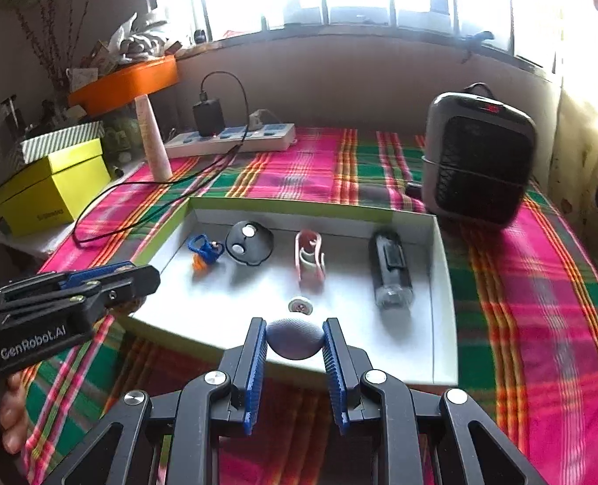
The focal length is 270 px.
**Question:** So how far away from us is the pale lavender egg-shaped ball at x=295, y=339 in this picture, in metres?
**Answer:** The depth is 0.105 m.

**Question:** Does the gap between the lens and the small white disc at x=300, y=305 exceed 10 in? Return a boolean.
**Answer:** False

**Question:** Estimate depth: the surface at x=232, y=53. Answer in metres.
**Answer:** Its depth is about 0.496 m.

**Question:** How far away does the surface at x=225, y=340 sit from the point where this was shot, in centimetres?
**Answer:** Approximately 17.8 cm.

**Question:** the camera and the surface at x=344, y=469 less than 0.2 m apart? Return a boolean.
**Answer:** True

